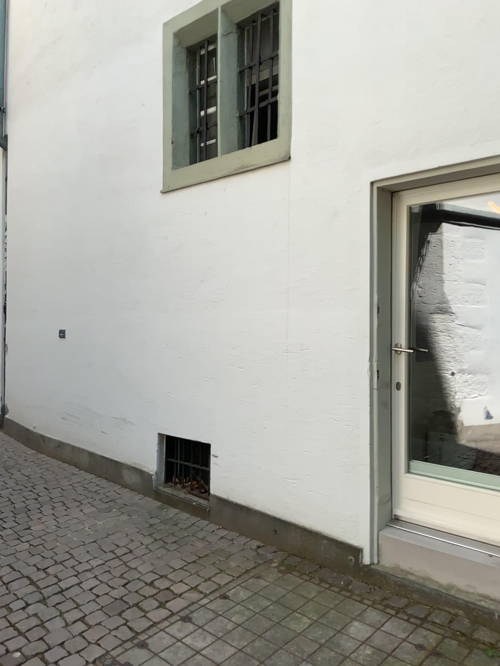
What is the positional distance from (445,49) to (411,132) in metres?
0.40

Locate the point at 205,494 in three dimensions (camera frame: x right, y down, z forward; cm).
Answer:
(-33, 118, 399)

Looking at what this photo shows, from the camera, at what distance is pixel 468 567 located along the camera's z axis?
8.69ft

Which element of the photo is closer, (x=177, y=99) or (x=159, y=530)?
(x=159, y=530)

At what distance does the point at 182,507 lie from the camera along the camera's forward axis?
3996 millimetres

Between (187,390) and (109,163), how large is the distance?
2.14 m

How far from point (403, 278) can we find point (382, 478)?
1.12m

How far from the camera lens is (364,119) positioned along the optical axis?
118 inches

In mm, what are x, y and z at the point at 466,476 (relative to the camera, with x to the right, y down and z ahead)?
(1123, 758, 2895)

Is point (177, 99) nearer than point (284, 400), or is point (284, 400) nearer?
point (284, 400)

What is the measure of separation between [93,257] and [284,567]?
3098mm

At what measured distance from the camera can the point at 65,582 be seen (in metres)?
3.06

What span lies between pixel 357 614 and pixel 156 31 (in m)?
4.22

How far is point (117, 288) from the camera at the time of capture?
182 inches

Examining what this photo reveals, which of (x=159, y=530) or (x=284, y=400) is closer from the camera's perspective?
(x=284, y=400)

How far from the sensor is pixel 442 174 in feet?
8.86

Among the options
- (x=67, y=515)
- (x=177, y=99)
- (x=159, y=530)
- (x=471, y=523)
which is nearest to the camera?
(x=471, y=523)

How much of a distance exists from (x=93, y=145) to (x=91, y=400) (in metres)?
2.27

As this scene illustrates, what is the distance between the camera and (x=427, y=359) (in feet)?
12.8

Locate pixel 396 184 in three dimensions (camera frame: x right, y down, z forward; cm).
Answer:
(76, -77, 290)

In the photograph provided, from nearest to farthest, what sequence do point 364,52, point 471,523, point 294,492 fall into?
point 471,523 < point 364,52 < point 294,492

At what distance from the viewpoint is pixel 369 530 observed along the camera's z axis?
3.00 metres

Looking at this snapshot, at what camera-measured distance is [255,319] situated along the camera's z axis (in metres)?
3.55
